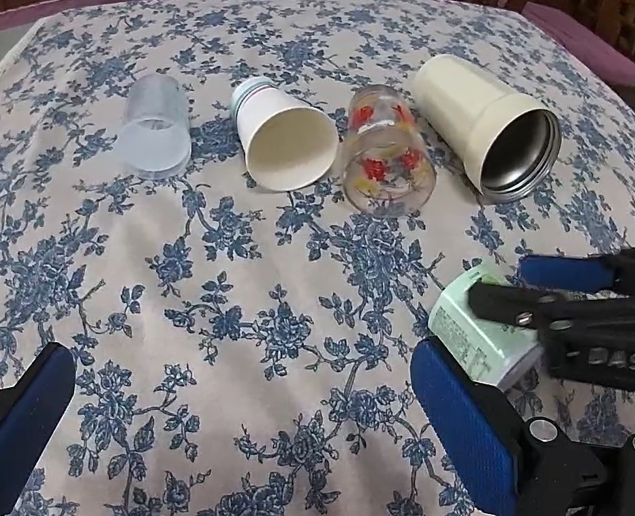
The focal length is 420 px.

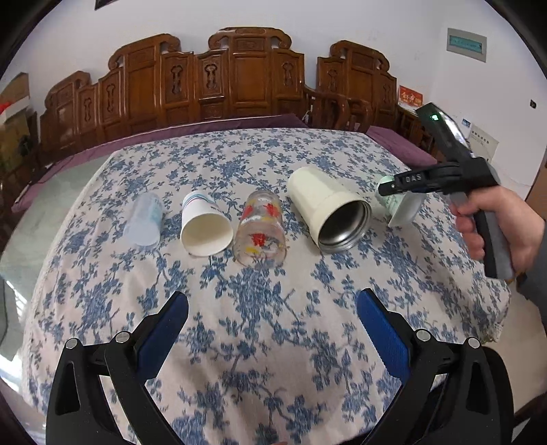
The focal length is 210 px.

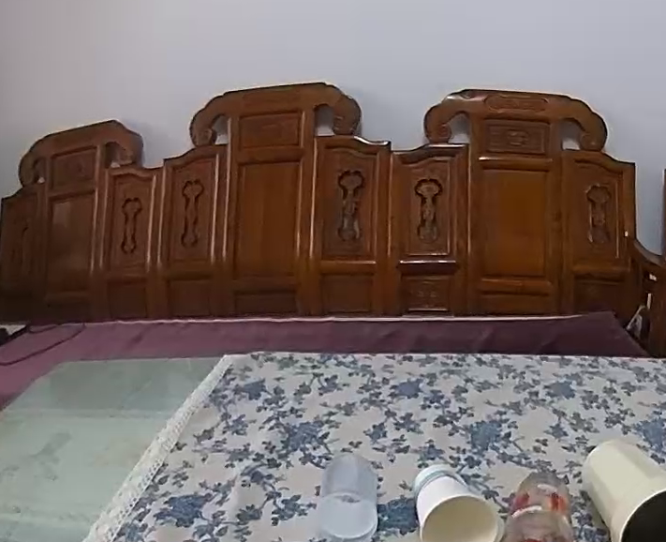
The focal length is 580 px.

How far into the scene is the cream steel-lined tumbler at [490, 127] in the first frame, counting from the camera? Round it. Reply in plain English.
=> 0.28 m or so.
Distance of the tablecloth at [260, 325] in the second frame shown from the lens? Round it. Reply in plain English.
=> That's 0.22 m.
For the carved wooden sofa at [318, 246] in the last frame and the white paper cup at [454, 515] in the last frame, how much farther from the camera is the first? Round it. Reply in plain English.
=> About 1.21 m further away.
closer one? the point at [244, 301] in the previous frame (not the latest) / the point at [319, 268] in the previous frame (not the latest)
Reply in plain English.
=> The point at [244, 301] in the previous frame (not the latest) sits closer.
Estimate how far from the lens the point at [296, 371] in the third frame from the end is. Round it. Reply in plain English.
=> It's roughly 0.23 m from the lens.
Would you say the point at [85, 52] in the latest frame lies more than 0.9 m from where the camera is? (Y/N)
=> Y.
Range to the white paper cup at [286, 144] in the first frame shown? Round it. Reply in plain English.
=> 0.29 m, roughly.
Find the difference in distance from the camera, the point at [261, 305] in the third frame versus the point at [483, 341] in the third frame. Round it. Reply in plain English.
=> The point at [261, 305] in the third frame is 0.34 m farther back.
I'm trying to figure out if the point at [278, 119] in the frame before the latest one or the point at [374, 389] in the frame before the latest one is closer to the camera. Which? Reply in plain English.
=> The point at [374, 389] in the frame before the latest one is closest.
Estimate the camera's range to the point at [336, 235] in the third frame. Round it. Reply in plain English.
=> Looks like 1.65 m.
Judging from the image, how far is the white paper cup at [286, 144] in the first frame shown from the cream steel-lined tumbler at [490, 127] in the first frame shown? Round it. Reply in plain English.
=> Roughly 0.15 m.
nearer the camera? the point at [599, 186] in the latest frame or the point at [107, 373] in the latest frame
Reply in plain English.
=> The nearer one is the point at [107, 373] in the latest frame.
